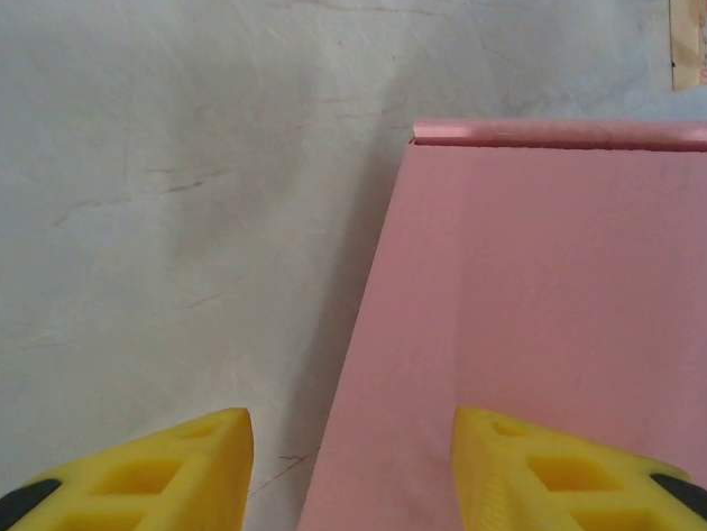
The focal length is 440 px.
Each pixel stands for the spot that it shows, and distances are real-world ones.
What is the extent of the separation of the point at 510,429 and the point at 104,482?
0.221 feet

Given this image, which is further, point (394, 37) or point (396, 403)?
point (394, 37)

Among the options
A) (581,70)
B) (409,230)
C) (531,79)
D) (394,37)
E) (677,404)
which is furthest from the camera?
(581,70)

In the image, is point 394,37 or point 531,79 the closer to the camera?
point 394,37

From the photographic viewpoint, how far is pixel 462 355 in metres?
0.099

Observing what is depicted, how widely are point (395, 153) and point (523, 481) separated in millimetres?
105

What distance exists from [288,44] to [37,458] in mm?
113

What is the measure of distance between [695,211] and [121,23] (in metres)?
0.130

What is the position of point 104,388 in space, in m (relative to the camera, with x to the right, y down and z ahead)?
(-0.054, 0.027, 0.093)

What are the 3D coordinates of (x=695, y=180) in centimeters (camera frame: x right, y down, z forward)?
(7.5, -1.9, 9.7)

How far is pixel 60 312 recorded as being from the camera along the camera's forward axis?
88mm

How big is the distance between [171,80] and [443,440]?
10.1cm

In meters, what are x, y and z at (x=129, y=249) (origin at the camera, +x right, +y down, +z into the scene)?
(-0.049, -0.003, 0.096)

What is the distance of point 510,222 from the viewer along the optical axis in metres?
0.106

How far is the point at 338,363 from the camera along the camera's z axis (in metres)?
0.131

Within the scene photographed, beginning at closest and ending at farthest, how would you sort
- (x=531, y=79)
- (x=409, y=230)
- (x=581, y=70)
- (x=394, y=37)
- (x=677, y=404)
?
(x=677, y=404), (x=409, y=230), (x=394, y=37), (x=531, y=79), (x=581, y=70)

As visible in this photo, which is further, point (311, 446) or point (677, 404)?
point (311, 446)

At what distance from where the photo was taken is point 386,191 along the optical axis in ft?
0.463

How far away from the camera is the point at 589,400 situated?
0.088 m

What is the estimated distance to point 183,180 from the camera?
10.2cm

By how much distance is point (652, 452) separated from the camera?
0.271 ft

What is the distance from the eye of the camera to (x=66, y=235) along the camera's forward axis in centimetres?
8.9

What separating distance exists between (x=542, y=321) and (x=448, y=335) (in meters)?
0.020
